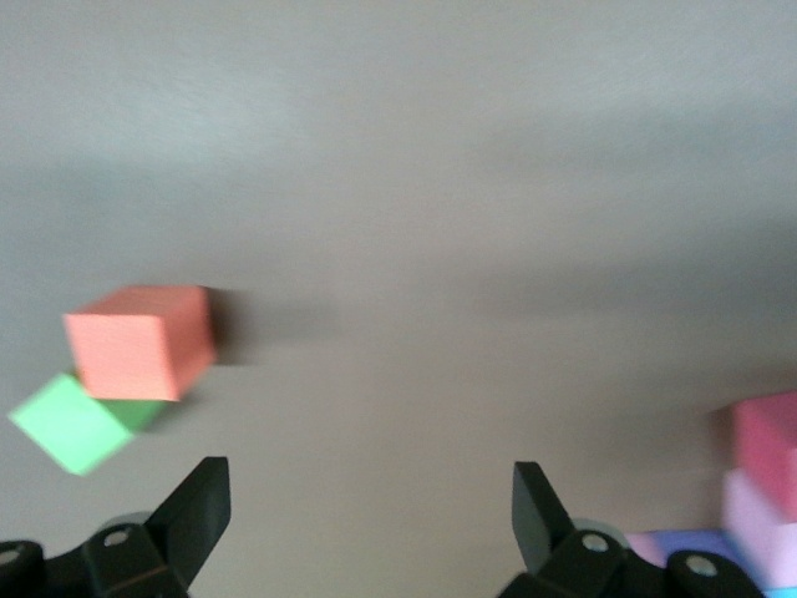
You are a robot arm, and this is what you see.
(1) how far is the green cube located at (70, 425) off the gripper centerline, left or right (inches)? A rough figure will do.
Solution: 9 to the left
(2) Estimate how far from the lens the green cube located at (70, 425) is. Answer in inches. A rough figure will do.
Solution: 13
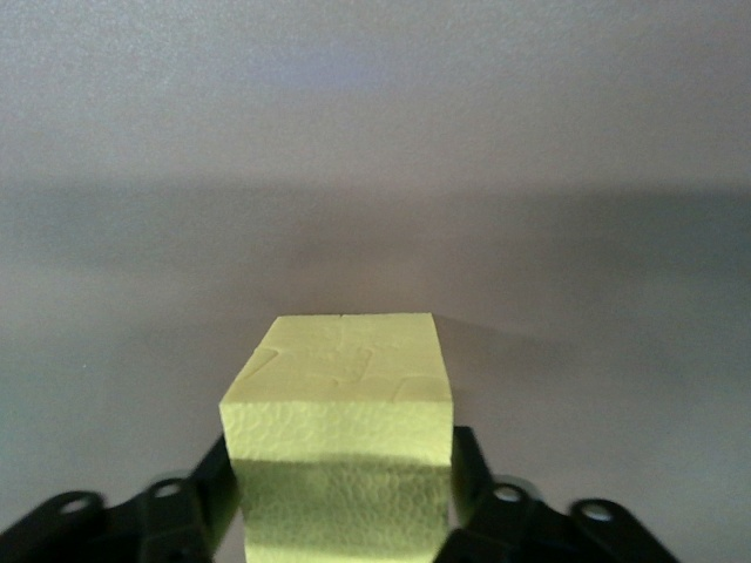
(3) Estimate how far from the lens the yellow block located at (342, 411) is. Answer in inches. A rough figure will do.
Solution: 4
